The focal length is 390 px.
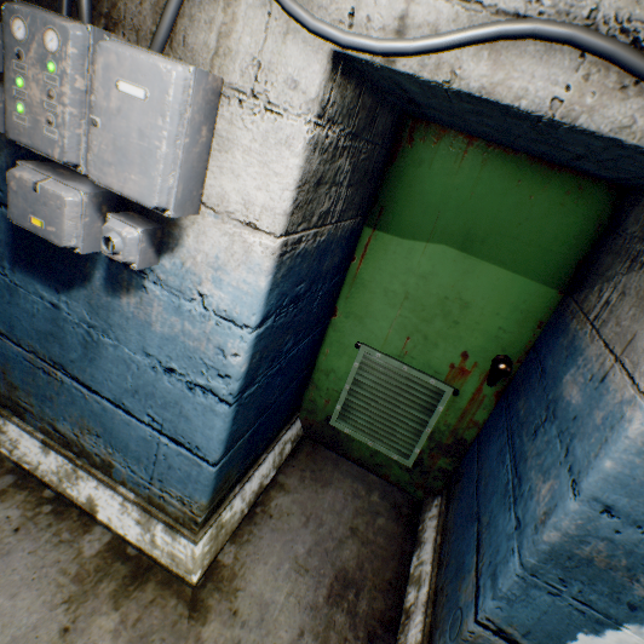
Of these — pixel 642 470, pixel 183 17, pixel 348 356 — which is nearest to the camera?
pixel 642 470

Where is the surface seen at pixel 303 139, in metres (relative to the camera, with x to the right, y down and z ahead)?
(-0.05, -0.50, 1.05)

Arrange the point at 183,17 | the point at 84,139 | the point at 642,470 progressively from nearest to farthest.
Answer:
the point at 642,470 < the point at 183,17 < the point at 84,139

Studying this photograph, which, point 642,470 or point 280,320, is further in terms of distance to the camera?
point 280,320

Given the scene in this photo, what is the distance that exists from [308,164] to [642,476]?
125 cm

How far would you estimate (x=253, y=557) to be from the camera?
1.98 metres

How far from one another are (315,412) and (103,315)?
1.50 metres

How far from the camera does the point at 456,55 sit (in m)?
0.85

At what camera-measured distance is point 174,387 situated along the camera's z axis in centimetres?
156

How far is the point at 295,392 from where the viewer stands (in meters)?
2.41

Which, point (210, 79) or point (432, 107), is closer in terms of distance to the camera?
point (210, 79)

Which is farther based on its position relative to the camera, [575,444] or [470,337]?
[470,337]

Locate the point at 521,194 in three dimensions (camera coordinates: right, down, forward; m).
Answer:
(0.95, -0.61, 1.78)

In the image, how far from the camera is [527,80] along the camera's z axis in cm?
81

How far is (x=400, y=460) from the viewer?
250 cm

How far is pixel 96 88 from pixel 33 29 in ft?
0.83

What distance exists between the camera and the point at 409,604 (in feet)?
6.33

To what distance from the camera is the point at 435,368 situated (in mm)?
2232

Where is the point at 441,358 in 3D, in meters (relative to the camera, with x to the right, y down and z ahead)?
(0.69, 0.21, 2.20)

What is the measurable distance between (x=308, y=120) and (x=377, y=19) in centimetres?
28

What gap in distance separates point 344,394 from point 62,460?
1.51 metres

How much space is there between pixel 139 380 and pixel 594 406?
165cm

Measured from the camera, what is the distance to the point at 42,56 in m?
1.08
